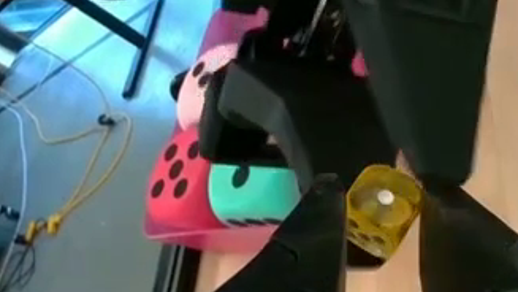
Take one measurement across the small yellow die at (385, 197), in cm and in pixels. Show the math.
Actual size ≈ 1.9 cm
Opposite edges: (357, 244), (402, 171)
Apparent size = √((402 - 357)² + (244 - 171)²) = 86 px
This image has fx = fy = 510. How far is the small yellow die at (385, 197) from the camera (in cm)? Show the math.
Distance = focal length × actual size / apparent size = 510 × 1.9 / 86 = 11.3 cm
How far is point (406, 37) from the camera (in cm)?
12.4
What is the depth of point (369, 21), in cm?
12.6
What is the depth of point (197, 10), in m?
2.74
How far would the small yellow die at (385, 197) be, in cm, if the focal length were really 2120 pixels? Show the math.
Distance = focal length × actual size / apparent size = 2120 × 1.9 / 86 = 46.8 cm
